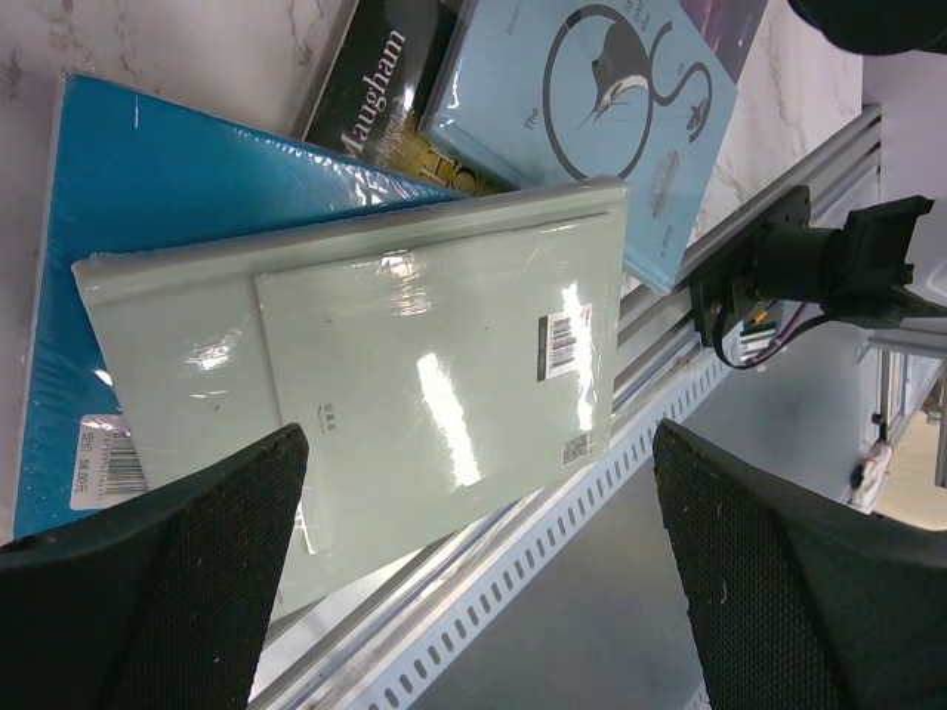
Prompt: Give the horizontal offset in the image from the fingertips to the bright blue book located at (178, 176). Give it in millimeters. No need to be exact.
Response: 92 mm left

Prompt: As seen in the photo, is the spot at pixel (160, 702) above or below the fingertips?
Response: below

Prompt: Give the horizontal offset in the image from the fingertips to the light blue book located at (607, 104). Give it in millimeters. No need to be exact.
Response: 70 mm right

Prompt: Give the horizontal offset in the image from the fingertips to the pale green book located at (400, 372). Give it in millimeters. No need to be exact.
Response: 30 mm left

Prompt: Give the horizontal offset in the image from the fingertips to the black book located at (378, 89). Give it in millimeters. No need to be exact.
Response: 42 mm left

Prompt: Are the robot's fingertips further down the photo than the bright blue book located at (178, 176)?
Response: yes

